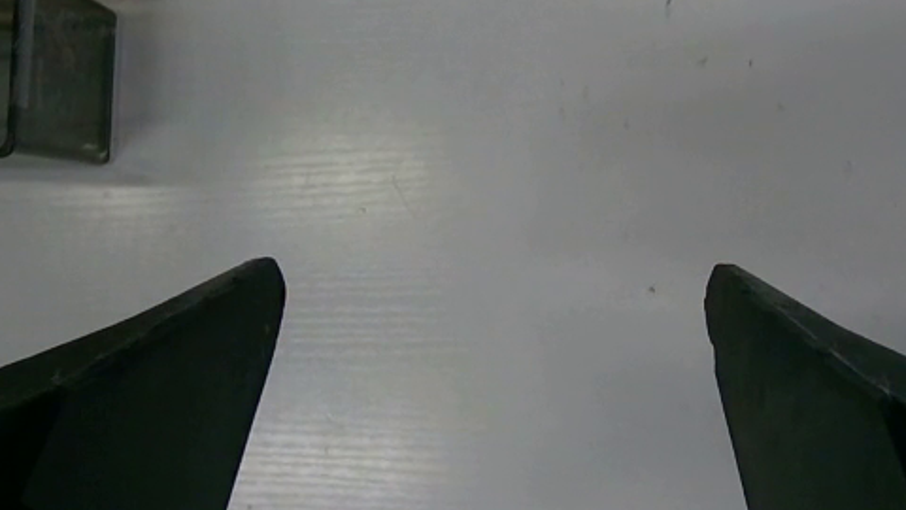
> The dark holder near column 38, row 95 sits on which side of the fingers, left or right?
left
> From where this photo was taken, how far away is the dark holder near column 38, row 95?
286 millimetres
